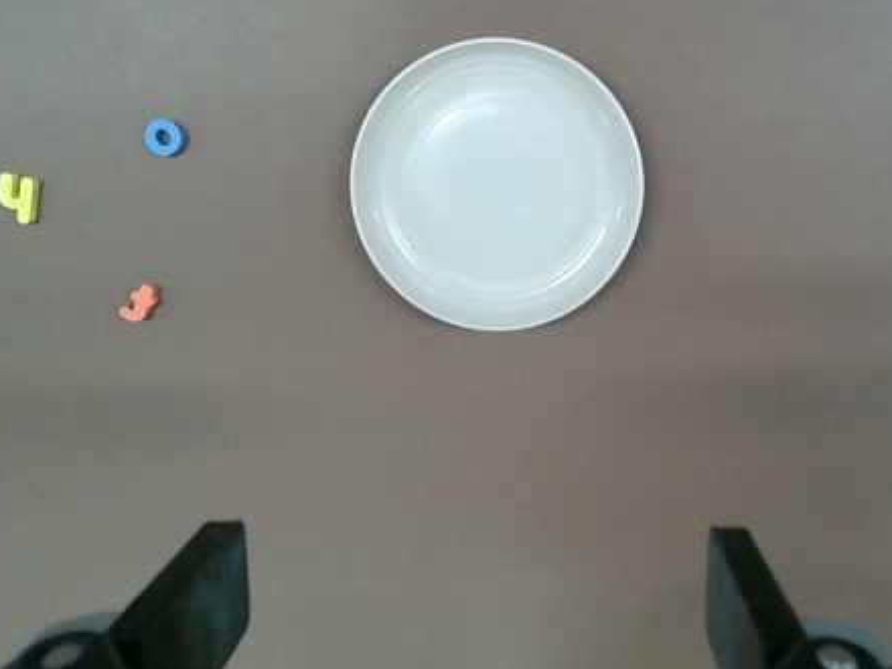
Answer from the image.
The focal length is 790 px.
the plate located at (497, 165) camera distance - 0.55m.
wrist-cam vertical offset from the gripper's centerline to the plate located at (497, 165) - 0.08m up.
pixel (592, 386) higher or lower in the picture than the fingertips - Higher.
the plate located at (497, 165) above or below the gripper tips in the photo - Above.
